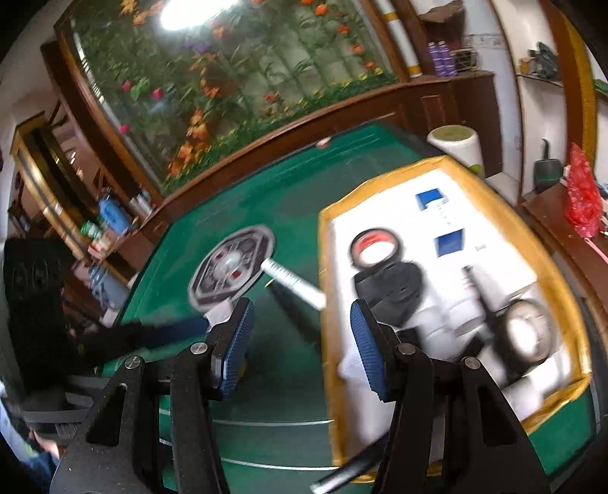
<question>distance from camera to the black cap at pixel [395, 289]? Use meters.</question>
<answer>0.189 metres.</answer>
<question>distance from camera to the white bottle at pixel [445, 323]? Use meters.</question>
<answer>0.146 metres.</answer>
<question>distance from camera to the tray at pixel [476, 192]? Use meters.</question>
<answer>0.202 metres.</answer>
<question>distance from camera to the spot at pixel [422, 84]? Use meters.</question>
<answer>0.948 metres.</answer>
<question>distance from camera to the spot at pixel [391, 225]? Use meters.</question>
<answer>0.266 metres.</answer>
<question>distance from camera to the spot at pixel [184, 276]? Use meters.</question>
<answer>0.462 metres.</answer>
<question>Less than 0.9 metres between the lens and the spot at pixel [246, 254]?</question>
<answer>Yes.</answer>
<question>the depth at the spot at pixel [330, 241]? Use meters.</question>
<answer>0.274 metres.</answer>
